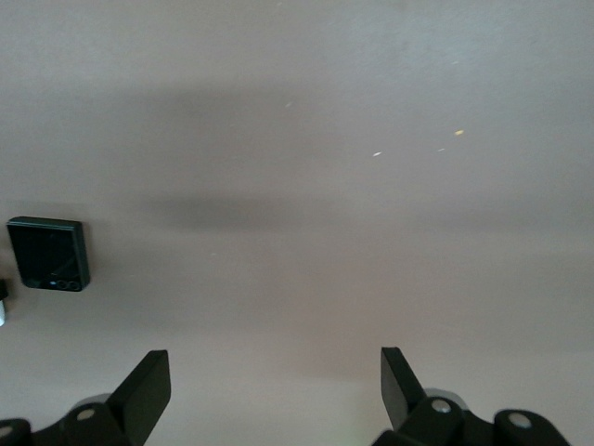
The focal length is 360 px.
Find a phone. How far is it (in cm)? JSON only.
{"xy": [49, 253], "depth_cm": 39.3}
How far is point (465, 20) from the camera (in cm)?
30.8
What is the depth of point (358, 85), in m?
0.331
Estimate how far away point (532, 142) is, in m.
0.347
